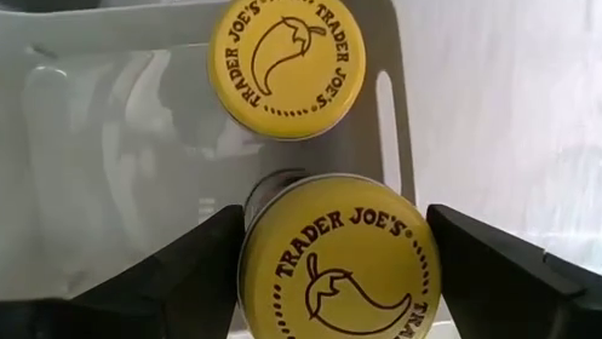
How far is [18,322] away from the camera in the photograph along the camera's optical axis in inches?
1.42

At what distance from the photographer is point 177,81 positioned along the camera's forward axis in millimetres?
220

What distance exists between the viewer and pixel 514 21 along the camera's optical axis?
24.1cm

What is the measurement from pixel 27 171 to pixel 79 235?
0.145 ft

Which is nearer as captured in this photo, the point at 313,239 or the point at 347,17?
the point at 313,239

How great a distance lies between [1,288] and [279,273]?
6.39 inches

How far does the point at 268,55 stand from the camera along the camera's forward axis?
0.118 metres

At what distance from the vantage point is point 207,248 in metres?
0.078

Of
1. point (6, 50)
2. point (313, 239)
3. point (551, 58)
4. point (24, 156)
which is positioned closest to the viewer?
point (313, 239)

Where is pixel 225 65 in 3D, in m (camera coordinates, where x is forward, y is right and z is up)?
(0.117, -0.022, 0.031)

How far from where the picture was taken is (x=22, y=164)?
210 mm

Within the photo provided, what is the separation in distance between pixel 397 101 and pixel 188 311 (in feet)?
0.394

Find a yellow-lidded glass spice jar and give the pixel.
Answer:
[339, 268]

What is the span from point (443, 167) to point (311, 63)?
153 mm

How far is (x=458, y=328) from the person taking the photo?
91mm

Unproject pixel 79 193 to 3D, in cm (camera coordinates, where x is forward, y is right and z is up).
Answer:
(22.0, -12.4, -1.3)

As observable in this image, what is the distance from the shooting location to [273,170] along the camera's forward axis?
22.9cm

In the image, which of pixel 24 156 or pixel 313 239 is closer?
pixel 313 239
